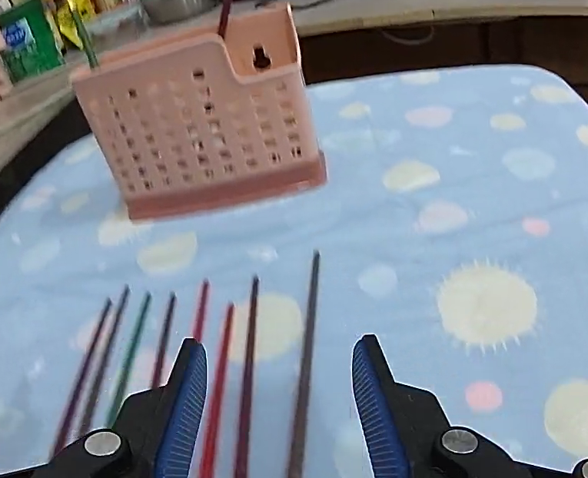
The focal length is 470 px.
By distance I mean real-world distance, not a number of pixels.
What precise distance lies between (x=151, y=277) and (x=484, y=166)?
281 mm

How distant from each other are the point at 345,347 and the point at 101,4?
46.09 inches

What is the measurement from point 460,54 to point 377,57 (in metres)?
0.161

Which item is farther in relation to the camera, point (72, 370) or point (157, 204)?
point (157, 204)

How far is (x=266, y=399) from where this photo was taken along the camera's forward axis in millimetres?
251

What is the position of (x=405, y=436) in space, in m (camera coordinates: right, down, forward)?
(0.021, 0.036, 0.081)

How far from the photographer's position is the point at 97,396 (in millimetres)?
274

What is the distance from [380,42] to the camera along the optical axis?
0.798 metres

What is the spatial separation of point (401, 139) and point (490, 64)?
54.6 cm

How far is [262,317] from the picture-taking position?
0.979 feet

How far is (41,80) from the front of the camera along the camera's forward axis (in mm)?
771

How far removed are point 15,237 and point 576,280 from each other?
51.8 centimetres

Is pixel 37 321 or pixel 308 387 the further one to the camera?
pixel 37 321

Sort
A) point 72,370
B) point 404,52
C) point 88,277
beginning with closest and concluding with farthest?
point 72,370 → point 88,277 → point 404,52

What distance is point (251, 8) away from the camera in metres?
0.920

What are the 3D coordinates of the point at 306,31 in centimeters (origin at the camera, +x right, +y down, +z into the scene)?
(2.2, -33.6, 72.1)

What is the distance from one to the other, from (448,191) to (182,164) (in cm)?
21.7

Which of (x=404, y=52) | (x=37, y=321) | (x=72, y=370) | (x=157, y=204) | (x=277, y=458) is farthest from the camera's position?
(x=404, y=52)

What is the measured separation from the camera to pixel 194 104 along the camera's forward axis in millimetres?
351

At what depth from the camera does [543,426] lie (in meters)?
0.198

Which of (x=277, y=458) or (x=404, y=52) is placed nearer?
(x=277, y=458)

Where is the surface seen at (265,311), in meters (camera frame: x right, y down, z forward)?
(-0.018, 0.046, 0.303)

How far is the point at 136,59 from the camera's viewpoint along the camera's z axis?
1.070ft
